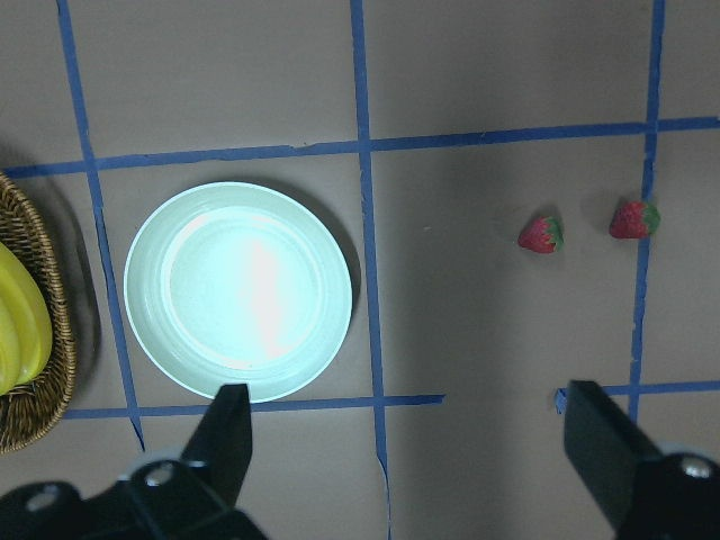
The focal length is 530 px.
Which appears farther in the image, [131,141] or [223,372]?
[223,372]

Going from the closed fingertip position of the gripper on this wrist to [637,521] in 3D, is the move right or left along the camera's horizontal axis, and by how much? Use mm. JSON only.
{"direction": "right", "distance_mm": 30}

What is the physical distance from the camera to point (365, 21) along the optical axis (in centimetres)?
41.8

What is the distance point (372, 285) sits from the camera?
0.47 meters

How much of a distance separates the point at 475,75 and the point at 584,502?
0.42 metres

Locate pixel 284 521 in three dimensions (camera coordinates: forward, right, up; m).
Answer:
(0.532, -0.086, -0.257)

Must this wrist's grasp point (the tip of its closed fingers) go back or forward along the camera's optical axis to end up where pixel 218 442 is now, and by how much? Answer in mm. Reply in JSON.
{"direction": "back", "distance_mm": 44}

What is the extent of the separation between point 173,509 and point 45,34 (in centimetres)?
46.9

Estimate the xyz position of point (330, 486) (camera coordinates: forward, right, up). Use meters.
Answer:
(0.521, -0.038, -0.217)

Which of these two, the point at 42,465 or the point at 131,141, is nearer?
the point at 131,141

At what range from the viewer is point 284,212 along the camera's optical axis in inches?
17.36

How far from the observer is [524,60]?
42.2cm

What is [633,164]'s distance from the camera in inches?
17.30

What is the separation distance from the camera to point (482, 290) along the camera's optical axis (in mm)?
469

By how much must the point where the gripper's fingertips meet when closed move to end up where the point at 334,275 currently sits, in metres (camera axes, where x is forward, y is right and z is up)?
(0.294, -0.041, 0.033)

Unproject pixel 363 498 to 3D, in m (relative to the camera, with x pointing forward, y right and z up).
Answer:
(0.523, -0.005, -0.230)

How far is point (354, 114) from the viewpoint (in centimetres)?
43.5

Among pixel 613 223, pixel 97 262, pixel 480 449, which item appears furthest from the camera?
pixel 480 449

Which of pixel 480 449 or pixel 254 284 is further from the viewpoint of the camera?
pixel 480 449

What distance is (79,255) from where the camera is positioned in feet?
1.54

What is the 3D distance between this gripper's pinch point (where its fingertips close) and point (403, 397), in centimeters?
34.8

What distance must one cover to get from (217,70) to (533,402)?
40.5 centimetres

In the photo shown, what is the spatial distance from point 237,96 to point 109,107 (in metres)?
0.11

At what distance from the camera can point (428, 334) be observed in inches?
18.90

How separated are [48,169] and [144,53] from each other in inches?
5.19

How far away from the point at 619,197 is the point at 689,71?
0.11 meters

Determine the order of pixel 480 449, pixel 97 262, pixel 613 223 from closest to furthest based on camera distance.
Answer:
pixel 613 223
pixel 97 262
pixel 480 449
